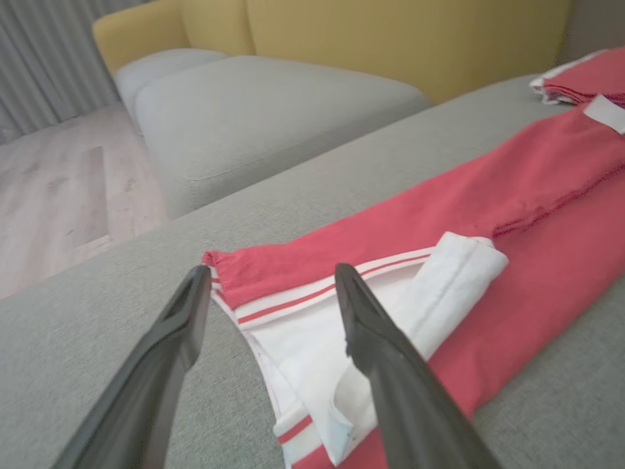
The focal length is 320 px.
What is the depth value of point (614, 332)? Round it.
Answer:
18 centimetres
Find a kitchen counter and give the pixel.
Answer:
There isn't a kitchen counter in this view.
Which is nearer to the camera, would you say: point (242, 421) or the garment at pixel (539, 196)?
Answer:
point (242, 421)
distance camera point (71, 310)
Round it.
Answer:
25 centimetres
